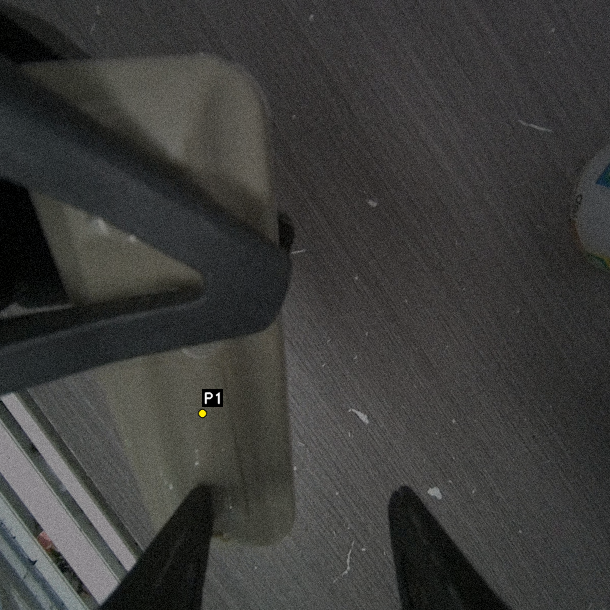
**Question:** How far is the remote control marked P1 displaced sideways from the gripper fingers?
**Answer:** Left: 2.3 cm.

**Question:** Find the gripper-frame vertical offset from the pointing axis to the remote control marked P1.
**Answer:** Up: 2.9 cm.

